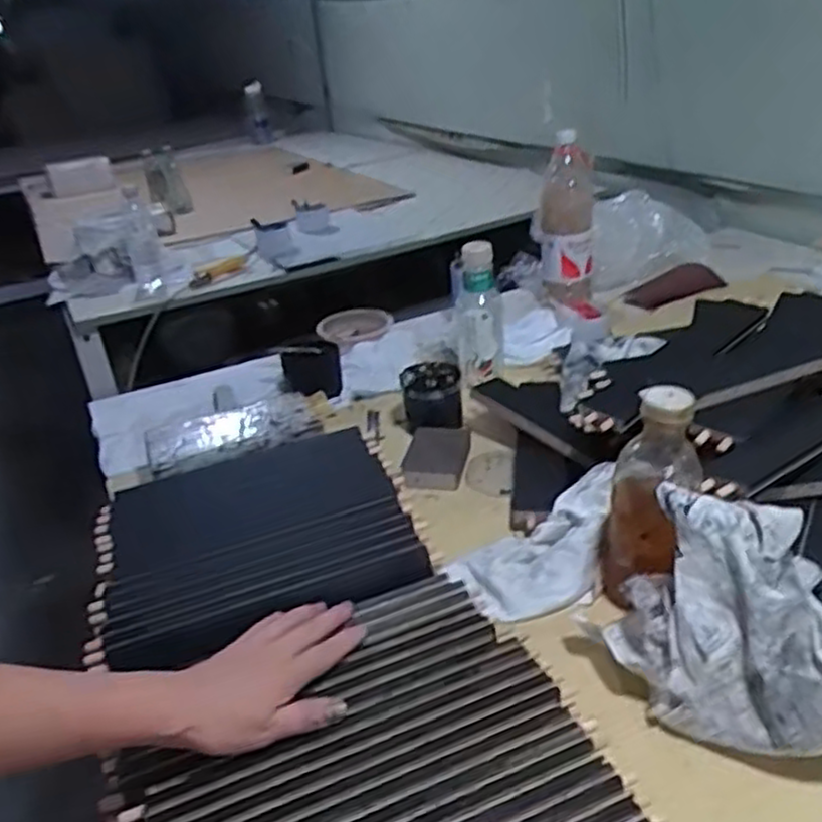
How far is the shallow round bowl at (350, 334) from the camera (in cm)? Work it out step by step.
Edges: (324, 339), (387, 312)
Actual size ≈ 11.3 cm
Size in the image = √((387 − 324)² + (339 − 312)²) = 69 px
Focal length ≈ 750 px
Depth = focal length × actual size ÷ size in the image = 750 × 11.3 ÷ 69 = 122.8 cm
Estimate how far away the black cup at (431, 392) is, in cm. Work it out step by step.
Edges: (431, 361), (431, 428)
Actual size ≈ 8.6 cm
Size in the image = 428 − 361 = 67 px
Depth = focal length × actual size ÷ size in the image = 750 × 8.6 ÷ 67 = 96.3 cm
